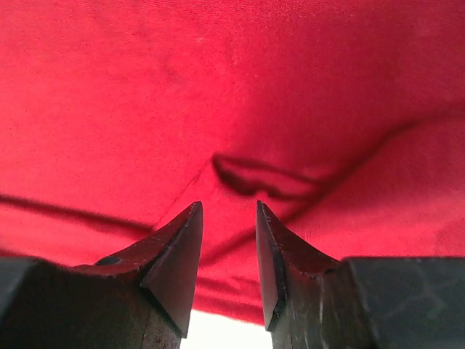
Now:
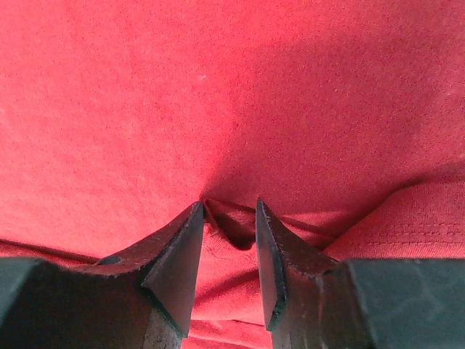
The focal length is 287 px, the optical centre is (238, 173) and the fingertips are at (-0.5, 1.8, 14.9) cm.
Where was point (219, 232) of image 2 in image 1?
[224, 187]
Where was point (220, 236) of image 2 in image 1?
[226, 191]
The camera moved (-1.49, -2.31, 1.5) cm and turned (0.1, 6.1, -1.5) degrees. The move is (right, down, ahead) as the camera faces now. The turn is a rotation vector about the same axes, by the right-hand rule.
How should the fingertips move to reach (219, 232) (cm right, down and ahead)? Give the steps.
Same point in image 1: (224, 187)
Lens distortion: small
Corrected for the turn = (224, 187) rotated by (-0.1, -6.1, 1.5) degrees = (193, 187)
Shift in y = 187 - 232 = -45 px
Pixels from centre = 187 - 173 = 14 px
Depth = (focal length * move down - pixels from centre * move ahead) / shift = (287 * (-2.31) - 14 * 1.5) / (-45) = (-662.97 - 21) / (-45) = -683.97 / (-45) = 15.2 cm
Right of the camera = (x - centre x) * depth / focal length = (219 - 238) * 15.2 / 287 = -1.0 cm
Down from the camera = (y - centre y) * depth / focal length = (232 - 173) * 15.2 / 287 = 3.1 cm
From the fingertips = (right, down, depth) - fingertips = (-1.0, 3.1, 15.2) - (-0.5, 1.8, 14.9) = (-0.5, 1.3, 0.3) cm
Between the fingers? maybe
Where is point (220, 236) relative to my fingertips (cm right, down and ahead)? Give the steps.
Same point in image 1: (226, 191)
Lens distortion: small
Corrected for the turn = (226, 191) rotated by (-0.1, -6.1, 1.5) degrees = (195, 191)
Shift in y = 191 - 236 = -45 px
Pixels from centre = 191 - 173 = 18 px
Depth = (focal length * move down - pixels from centre * move ahead) / shift = (287 * (-2.31) - 18 * 1.5) / (-45) = (-662.97 - 27) / (-45) = -689.97 / (-45) = 15.3 cm
Right of the camera = (x - centre x) * depth / focal length = (220 - 238) * 15.3 / 287 = -1.0 cm
Down from the camera = (y - centre y) * depth / focal length = (236 - 173) * 15.3 / 287 = 3.4 cm
From the fingertips = (right, down, depth) - fingertips = (-1.0, 3.4, 15.3) - (-0.5, 1.8, 14.9) = (-0.5, 1.6, 0.4) cm
Between the fingers? maybe
